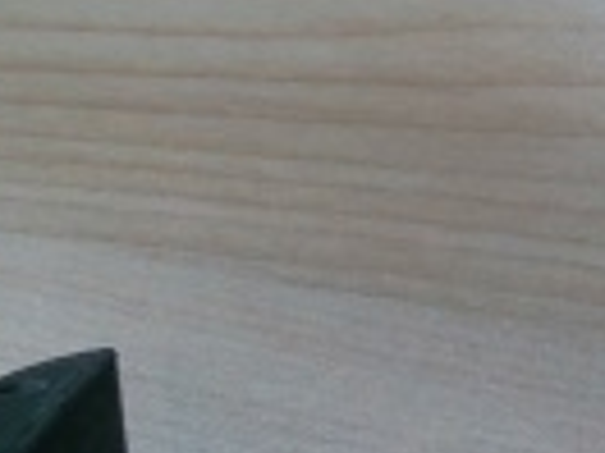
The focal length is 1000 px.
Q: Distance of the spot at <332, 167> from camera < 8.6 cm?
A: no
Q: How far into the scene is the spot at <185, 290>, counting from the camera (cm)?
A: 11.9 cm
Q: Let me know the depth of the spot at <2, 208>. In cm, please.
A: 13.0 cm
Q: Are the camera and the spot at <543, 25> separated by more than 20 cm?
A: no
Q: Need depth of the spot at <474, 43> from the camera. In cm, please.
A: 13.6 cm
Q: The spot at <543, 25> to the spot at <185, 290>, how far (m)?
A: 0.060 m
